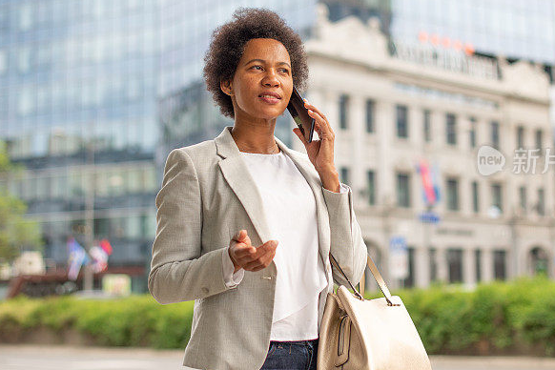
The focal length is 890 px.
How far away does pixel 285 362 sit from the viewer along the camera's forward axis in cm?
240

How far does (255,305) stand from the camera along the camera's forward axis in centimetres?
237

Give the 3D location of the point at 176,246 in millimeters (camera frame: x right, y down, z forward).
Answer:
(-271, 165, 2410)

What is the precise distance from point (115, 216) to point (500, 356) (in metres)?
38.5

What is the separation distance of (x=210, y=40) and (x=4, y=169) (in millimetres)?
20041

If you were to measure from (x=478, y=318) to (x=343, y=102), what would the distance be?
2777 cm

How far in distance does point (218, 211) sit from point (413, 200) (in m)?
42.3

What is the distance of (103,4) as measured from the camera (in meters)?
51.1

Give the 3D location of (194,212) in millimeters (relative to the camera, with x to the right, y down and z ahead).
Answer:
(-227, 74, 2432)

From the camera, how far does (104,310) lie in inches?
831

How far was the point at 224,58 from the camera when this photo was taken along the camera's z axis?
2.71 meters

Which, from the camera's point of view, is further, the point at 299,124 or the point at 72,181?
the point at 72,181

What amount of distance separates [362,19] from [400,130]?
5772 mm

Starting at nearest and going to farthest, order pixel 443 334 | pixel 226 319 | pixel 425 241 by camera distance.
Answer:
pixel 226 319 → pixel 443 334 → pixel 425 241

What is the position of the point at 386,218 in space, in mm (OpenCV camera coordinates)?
(5256, 1630, 42723)

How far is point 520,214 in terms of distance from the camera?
48.6 metres

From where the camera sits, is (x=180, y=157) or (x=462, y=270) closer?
(x=180, y=157)

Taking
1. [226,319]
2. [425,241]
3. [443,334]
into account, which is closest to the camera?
[226,319]

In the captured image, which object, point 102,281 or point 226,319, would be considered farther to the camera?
point 102,281

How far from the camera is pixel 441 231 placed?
149 feet

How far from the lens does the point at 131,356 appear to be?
19.1 meters

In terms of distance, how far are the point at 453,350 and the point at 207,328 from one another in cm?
1310

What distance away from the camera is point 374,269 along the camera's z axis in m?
2.65
